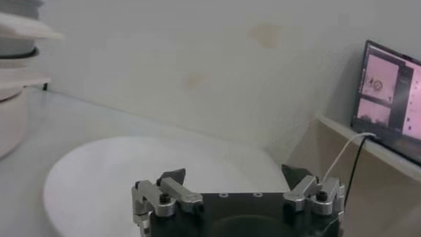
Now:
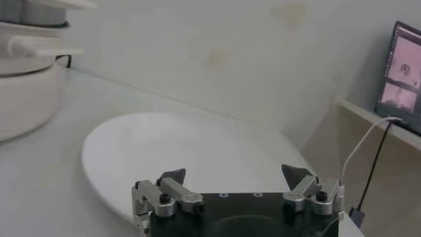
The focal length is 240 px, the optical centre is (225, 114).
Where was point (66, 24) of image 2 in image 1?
[34, 52]
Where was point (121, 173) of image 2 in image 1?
[88, 201]
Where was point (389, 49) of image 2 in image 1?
[362, 66]
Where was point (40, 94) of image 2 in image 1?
[5, 122]
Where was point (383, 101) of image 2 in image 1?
[358, 116]
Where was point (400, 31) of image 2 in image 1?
[371, 49]
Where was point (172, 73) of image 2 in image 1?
[152, 93]
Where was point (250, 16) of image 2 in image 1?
[227, 37]
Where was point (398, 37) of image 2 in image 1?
[370, 55]
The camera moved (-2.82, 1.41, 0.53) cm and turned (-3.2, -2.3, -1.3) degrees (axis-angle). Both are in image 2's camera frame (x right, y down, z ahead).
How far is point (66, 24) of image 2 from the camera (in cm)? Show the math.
Match in image 1: (34, 52)
Lens distortion: small
Without the rotation = (34, 52) rotated by (3.2, 2.3, 1.3) degrees = (48, 35)
Parallax in x = 48 - 66 = -18 px
Pixels from centre = 48 - 225 = -177 px
Depth = (focal length * move right - pixels from centre * move ahead) / parallax = (240 * (-2.82) - (-177) * 0.53) / (-18) = (-676.8 - (-93.81)) / (-18) = -582.99 / (-18) = 32.4 cm
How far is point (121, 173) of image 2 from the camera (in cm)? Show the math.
Match in image 1: (88, 201)
Lens distortion: small
Without the rotation = (88, 201) rotated by (3.2, 2.3, 1.3) degrees = (101, 182)
Parallax in x = 101 - 121 = -20 px
Pixels from centre = 101 - 225 = -124 px
Depth = (focal length * move right - pixels from centre * move ahead) / parallax = (240 * (-2.82) - (-124) * 0.53) / (-20) = (-676.8 - (-65.72)) / (-20) = -611.08 / (-20) = 30.6 cm
